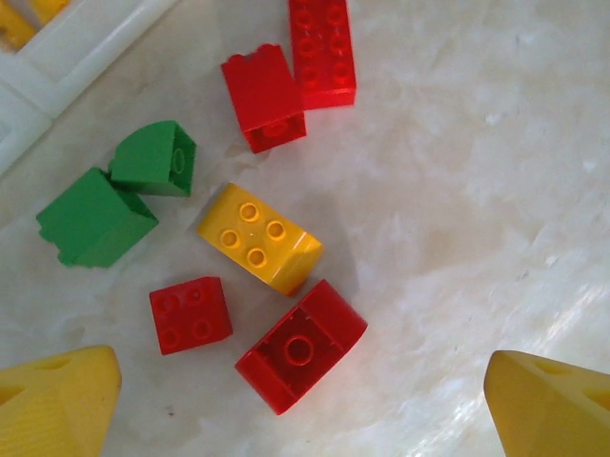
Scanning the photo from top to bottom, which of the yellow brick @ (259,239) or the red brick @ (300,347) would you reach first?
the yellow brick
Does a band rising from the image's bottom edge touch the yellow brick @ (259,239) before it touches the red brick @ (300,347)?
no
